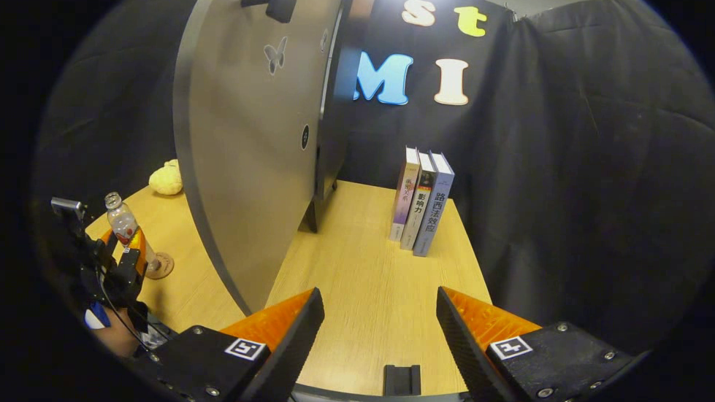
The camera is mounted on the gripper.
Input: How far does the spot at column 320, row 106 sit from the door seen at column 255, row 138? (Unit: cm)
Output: approximately 24 centimetres
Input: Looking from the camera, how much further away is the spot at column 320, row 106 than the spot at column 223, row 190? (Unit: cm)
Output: approximately 23 centimetres
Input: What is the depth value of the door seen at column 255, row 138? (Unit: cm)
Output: approximately 20 centimetres
